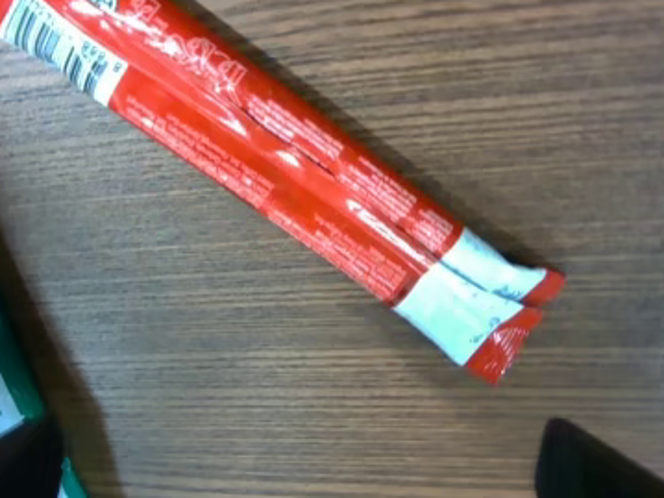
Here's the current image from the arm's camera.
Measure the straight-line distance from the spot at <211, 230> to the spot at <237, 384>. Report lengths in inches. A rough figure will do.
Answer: 2
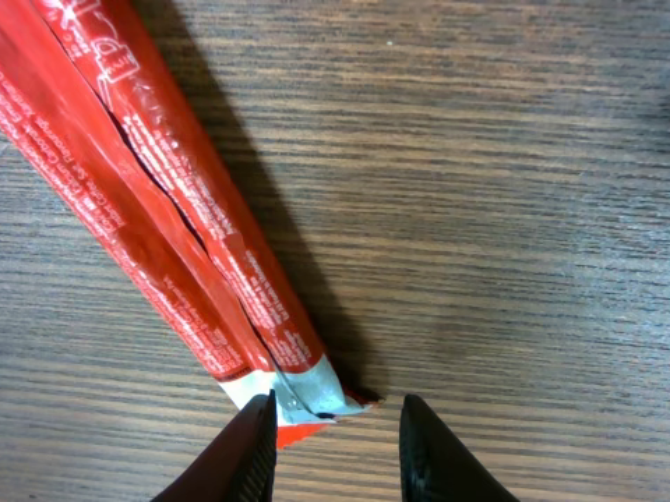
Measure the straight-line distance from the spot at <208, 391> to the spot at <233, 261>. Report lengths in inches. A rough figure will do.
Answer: 2
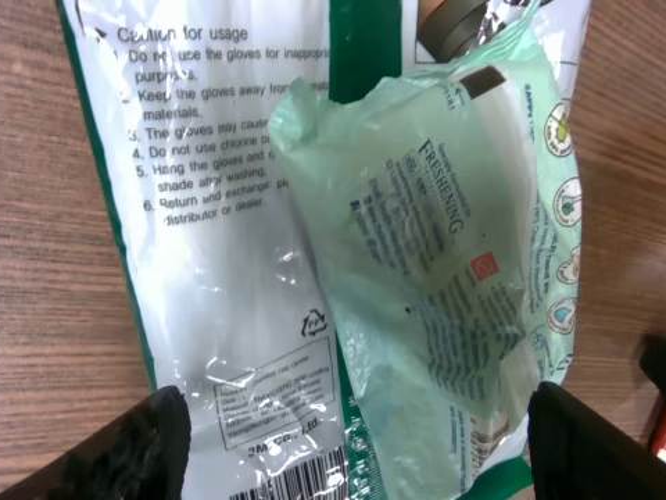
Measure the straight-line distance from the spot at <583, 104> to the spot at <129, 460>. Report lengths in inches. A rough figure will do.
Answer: 6
